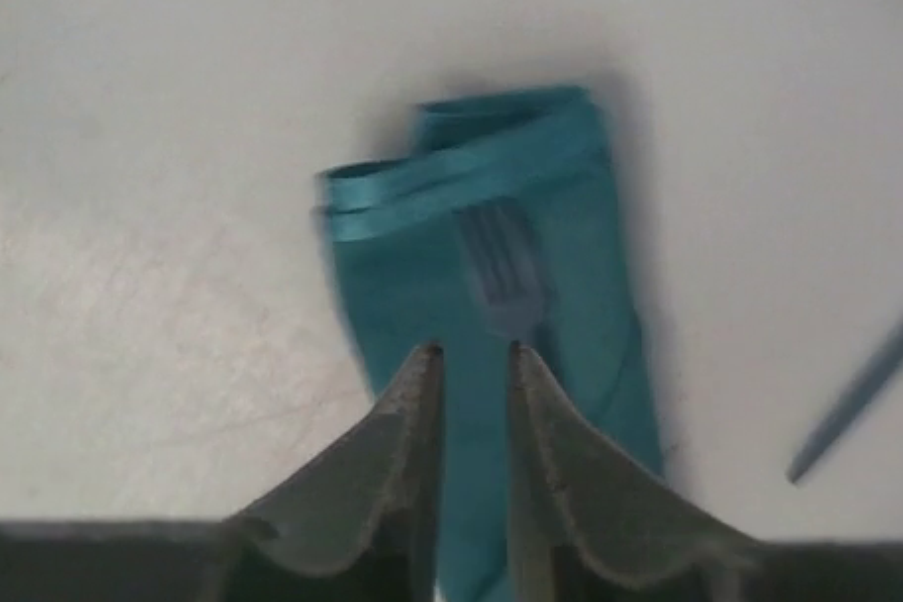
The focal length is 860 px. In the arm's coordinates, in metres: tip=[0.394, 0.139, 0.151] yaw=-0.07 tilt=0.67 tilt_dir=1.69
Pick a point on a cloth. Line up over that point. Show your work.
Cloth: at (507, 143)
Going straight down, the gripper lands at: (533, 225)
Error right in the picture ≈ -0.008 m
Error up in the picture ≈ 0.026 m
Picture right, in the arm's axes = (cos(yaw), sin(yaw)) = (cos(-0.07), sin(-0.07)) = (0.998, -0.070)
Picture up, in the arm's axes = (-sin(yaw), cos(yaw)) = (0.070, 0.998)
Move = error right × picture right + error up × picture up = -0.008 × (0.998, -0.070) + 0.026 × (0.070, 0.998) = (-0.006, 0.027) m
Goal = tip + move = (0.394, 0.139) + (-0.006, 0.027) = (0.388, 0.166) m
Distance to move = √((-0.006)² + 0.027²) = 0.028 m
Lined up before the move (within 0.02 m)? 0.028 ≥ 0.02, so no
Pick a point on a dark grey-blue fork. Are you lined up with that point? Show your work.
Dark grey-blue fork: at (496, 232)
Going straight down, the gripper lands at: (533, 225)
Error right in the picture ≈ -0.012 m
Error up in the picture ≈ -0.003 m
Picture right, in the arm's axes = (cos(yaw), sin(yaw)) = (cos(-0.07), sin(-0.07)) = (0.998, -0.070)
Picture up, in the arm's axes = (-sin(yaw), cos(yaw)) = (0.070, 0.998)
Move = error right × picture right + error up × picture up = -0.012 × (0.998, -0.070) + (-0.003) × (0.070, 0.998) = (-0.012, -0.002) m
Goal = tip + move = (0.394, 0.139) + (-0.012, -0.002) = (0.382, 0.137) m
Distance to move = √((-0.012)² + (-0.002)²) = 0.012 m
Lined up (within 0.02 m)? 0.012 < 0.02, so yes
